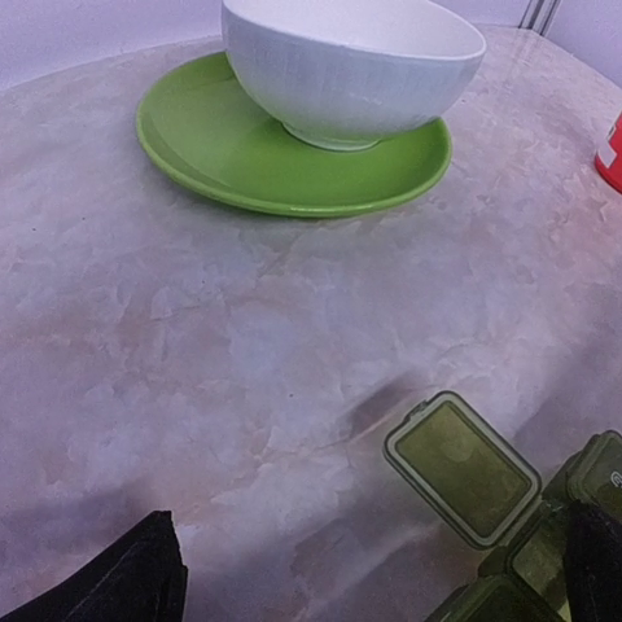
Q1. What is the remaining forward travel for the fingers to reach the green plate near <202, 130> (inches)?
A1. ~5.8 inches

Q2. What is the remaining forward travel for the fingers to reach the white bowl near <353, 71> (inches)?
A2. ~4.1 inches

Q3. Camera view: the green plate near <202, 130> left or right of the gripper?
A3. left

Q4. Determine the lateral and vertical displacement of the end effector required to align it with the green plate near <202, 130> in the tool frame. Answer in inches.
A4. 3.0 inches to the left and 3.1 inches up

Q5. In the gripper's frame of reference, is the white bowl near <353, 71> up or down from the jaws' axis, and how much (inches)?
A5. 3.9 inches up

